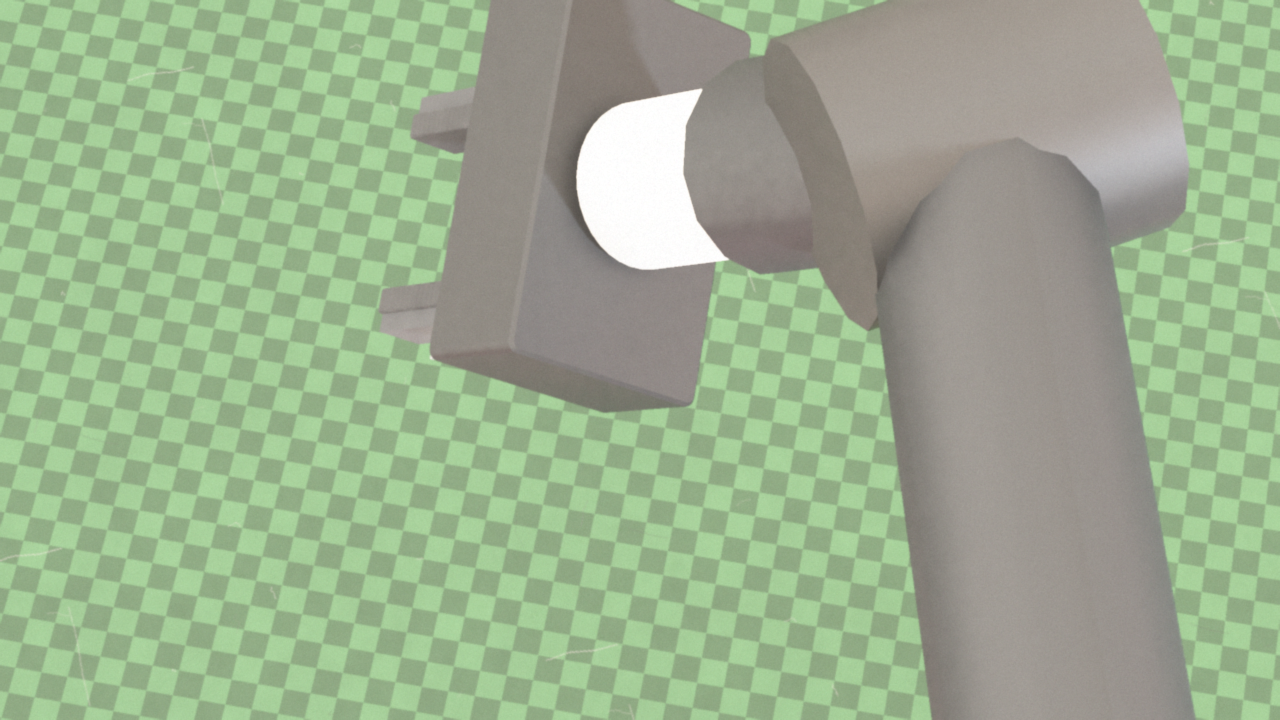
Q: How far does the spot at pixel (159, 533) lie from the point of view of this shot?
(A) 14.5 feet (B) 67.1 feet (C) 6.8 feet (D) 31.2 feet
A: (C)
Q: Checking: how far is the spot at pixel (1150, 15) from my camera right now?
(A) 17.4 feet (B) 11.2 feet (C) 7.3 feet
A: (C)
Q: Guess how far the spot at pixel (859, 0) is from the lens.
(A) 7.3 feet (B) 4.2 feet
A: (A)
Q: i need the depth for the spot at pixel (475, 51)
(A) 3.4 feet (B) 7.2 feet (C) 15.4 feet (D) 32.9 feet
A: (B)
